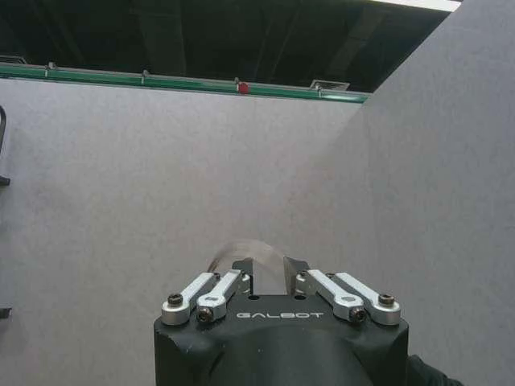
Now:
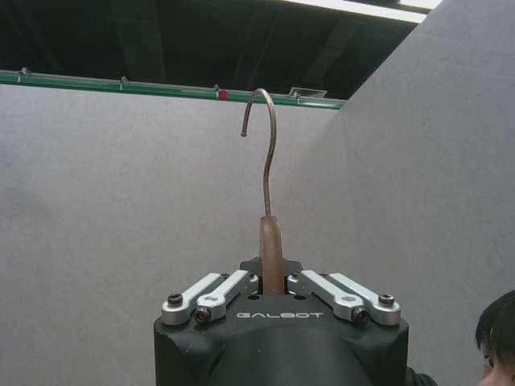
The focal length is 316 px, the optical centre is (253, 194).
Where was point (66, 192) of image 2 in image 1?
[88, 187]
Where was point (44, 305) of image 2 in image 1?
[67, 295]
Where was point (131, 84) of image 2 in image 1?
[152, 78]
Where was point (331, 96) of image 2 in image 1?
[354, 89]
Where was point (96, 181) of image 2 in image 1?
[117, 176]
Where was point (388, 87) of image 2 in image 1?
[413, 82]
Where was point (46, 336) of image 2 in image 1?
[69, 325]
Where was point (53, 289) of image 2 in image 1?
[75, 280]
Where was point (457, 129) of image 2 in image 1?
[487, 128]
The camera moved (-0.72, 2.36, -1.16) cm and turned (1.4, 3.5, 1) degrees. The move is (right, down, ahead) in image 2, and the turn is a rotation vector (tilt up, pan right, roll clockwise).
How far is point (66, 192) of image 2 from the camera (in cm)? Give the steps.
In image 1: (88, 187)
Lens distortion: small
With the camera's turn undone = (88, 187) rotated by (-1.4, -3.5, -1) degrees = (63, 198)
Disparity in y = 198 - 192 = 6 px, too small to triangulate
Estimated depth ≈ 142.2 cm
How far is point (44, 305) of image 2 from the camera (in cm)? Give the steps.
In image 1: (67, 295)
Lens distortion: small
With the camera's turn undone = (67, 295) rotated by (-1.4, -3.5, -1) degrees = (40, 311)
Disparity in y = 311 - 305 = 6 px, too small to triangulate
Estimated depth ≈ 128.8 cm
